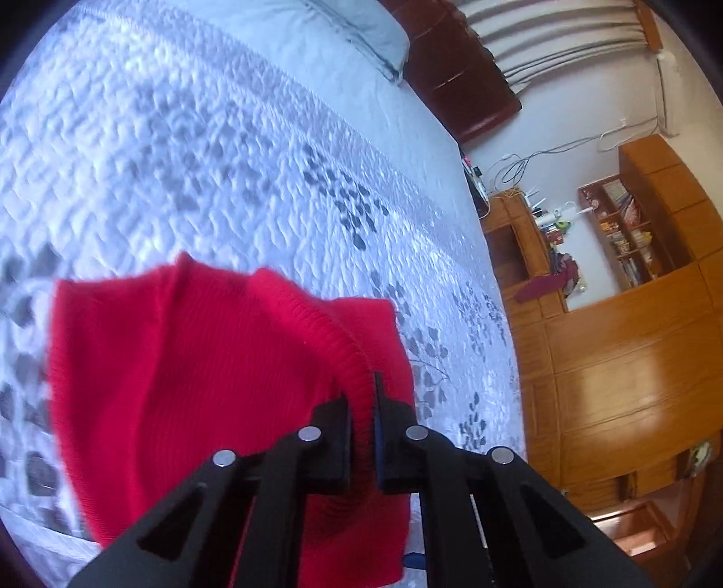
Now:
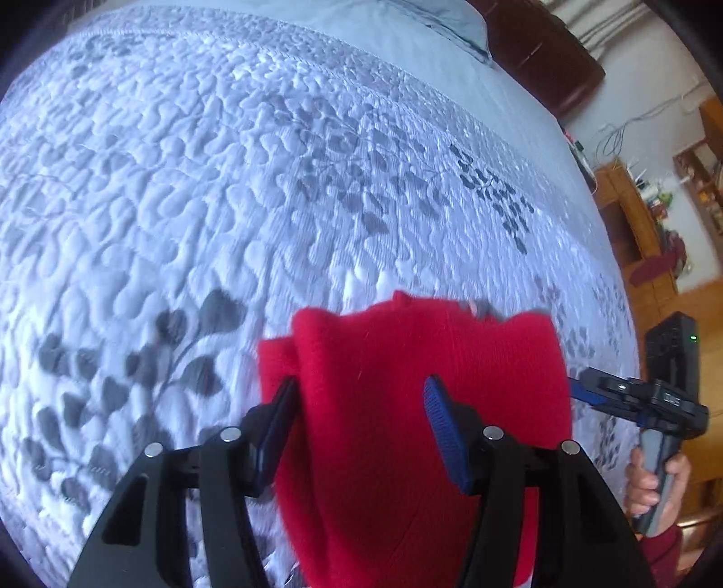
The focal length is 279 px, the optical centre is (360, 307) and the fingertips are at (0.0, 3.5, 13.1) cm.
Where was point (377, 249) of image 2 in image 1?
[180, 224]
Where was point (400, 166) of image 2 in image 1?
[237, 157]
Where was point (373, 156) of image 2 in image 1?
[211, 146]
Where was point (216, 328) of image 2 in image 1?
[39, 273]
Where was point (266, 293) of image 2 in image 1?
[78, 250]
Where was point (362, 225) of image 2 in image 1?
[174, 203]
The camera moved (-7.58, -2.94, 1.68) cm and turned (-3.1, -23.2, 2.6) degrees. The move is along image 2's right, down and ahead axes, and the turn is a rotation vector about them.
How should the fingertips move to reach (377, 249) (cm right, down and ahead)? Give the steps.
In image 1: (180, 224)
Lens distortion: too large to triangulate
Depth by eye ≈ 20.1 cm
Right of the camera = (x − centre x) × depth / focal length = (377 − 360) × 20.1 / 279 = 1.2 cm
Down from the camera = (y − centre y) × depth / focal length = (249 − 307) × 20.1 / 279 = -4.2 cm
From the fingertips = (right, down, depth) − fingertips = (1.2, -4.2, 20.1) − (0.0, 3.5, 13.1) = (1.2, -7.7, 7.0) cm
Between the fingers? no
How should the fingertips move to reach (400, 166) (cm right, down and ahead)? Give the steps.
In image 1: (237, 157)
Lens distortion: too large to triangulate
Depth by eye ≈ 25.4 cm
Right of the camera ≈ 4.1 cm
Down from the camera ≈ -14.3 cm
From the fingertips = (right, down, depth) − fingertips = (4.1, -14.3, 25.4) − (0.0, 3.5, 13.1) = (4.1, -17.8, 12.3) cm
Between the fingers? no
